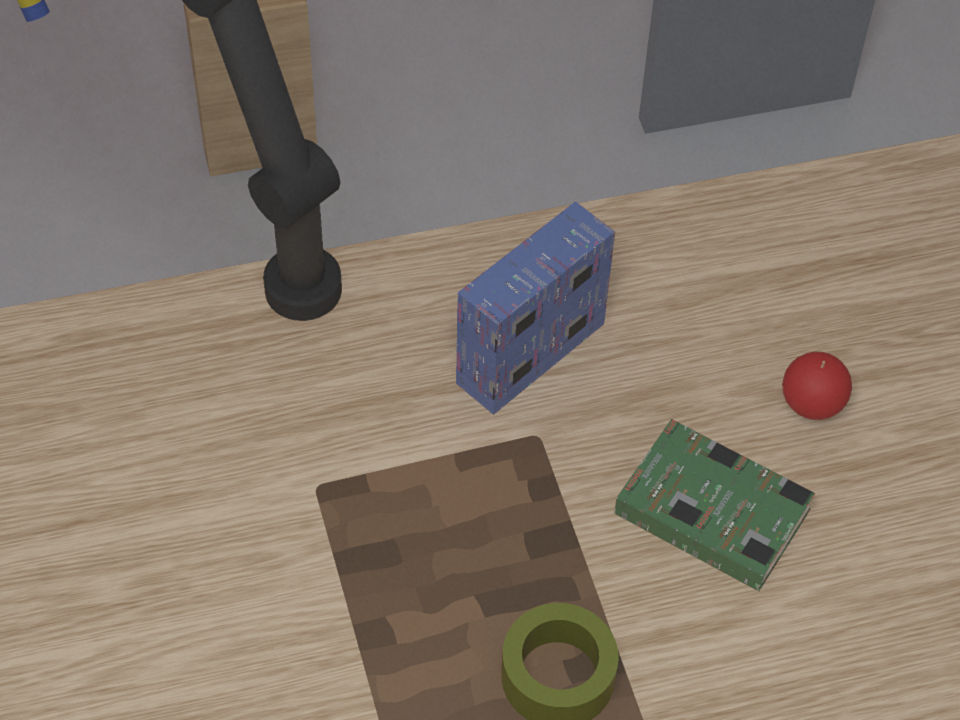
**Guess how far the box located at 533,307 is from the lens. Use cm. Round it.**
204 cm.

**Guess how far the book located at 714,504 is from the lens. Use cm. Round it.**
204 cm.

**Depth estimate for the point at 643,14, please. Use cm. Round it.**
377 cm.

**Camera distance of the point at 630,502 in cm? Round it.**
204 cm.

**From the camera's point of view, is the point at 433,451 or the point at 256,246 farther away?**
The point at 256,246.

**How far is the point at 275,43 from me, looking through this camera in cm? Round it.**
328 cm.

